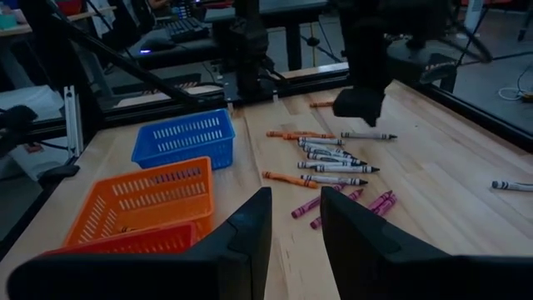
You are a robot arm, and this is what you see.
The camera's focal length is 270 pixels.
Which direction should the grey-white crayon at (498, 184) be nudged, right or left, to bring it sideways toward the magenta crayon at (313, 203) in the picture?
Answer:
left
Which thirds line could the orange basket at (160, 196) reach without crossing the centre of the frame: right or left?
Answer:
left
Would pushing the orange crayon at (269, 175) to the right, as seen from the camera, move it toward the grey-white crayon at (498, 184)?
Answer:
yes
